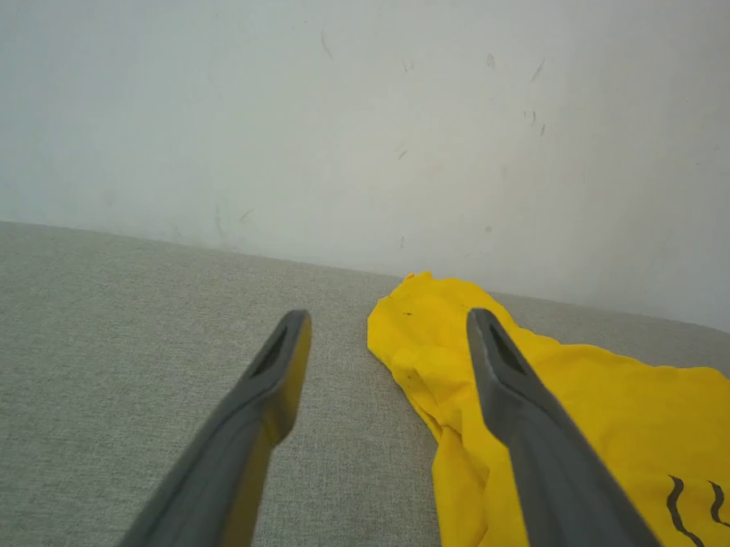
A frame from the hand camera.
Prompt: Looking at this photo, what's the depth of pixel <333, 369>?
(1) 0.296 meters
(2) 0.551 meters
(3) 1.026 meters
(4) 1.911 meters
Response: (1) 0.296 meters

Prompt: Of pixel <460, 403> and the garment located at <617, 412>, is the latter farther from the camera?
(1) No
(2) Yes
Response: (2) Yes

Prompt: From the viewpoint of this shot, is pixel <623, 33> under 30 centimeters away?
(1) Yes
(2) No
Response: (2) No

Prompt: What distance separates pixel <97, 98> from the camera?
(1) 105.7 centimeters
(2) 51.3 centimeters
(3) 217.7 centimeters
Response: (2) 51.3 centimeters

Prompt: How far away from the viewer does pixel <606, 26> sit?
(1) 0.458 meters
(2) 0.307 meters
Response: (1) 0.458 meters

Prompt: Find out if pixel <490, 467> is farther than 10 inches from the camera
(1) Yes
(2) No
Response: (2) No

